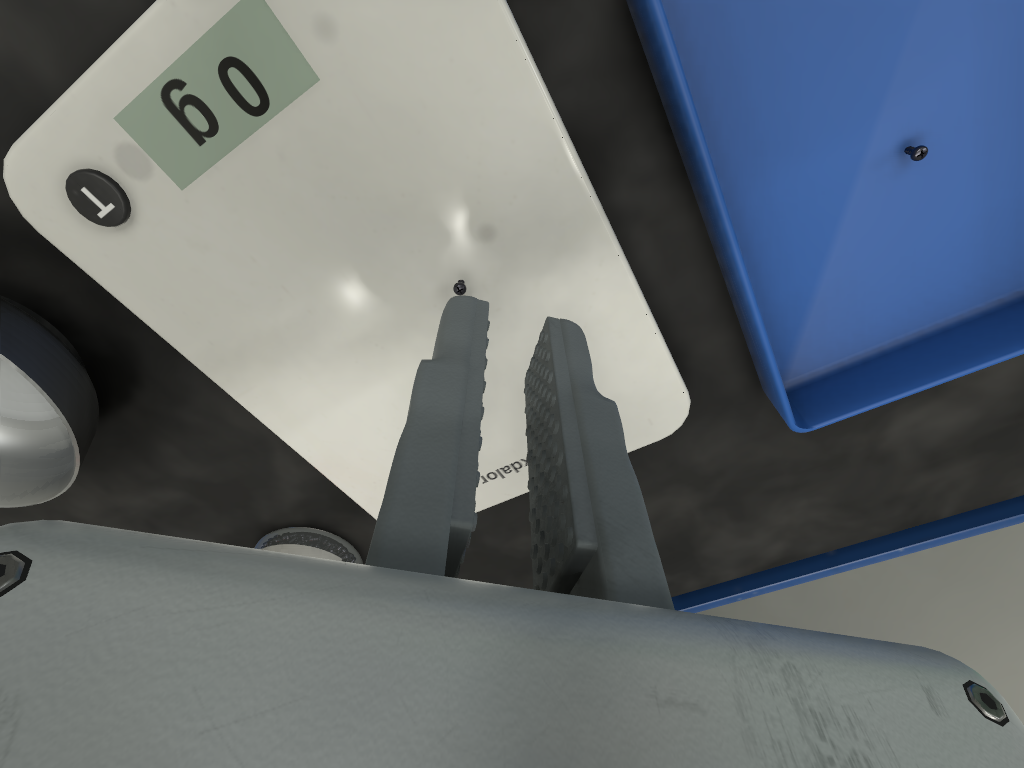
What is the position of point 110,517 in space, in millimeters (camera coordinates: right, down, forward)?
(-233, 78, 281)

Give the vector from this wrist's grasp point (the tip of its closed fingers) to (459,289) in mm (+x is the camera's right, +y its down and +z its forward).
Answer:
(-17, -12, 26)

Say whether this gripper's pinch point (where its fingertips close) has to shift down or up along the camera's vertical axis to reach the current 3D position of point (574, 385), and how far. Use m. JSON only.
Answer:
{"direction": "down", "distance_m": 0.021}

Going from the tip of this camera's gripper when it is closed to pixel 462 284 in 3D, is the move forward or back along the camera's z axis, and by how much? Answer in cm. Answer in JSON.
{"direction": "forward", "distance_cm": 2.4}

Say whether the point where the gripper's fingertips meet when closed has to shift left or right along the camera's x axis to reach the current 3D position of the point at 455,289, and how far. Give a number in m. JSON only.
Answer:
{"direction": "left", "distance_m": 0.019}

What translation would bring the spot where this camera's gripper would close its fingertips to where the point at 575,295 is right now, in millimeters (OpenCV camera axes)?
(25, -12, 34)

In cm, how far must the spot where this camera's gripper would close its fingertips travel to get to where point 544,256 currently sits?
3.7

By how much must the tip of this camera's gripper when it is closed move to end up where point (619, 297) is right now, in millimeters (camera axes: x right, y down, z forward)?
(41, -11, 35)

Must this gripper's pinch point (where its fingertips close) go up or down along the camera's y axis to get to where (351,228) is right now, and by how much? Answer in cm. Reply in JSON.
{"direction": "up", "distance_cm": 3.2}

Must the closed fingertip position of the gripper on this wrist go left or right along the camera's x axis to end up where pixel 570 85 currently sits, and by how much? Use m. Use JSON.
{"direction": "right", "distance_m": 0.020}

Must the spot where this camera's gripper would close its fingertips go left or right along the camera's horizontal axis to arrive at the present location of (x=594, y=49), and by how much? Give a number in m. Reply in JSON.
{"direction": "right", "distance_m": 0.027}

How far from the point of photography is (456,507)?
7.0cm

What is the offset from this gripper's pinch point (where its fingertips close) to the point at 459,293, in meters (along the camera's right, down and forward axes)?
(-0.017, -0.011, 0.025)

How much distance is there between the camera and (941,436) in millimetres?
245

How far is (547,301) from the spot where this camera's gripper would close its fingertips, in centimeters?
4.0

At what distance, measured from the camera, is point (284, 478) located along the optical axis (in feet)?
0.859

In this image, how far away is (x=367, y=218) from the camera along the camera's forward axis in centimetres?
16.2
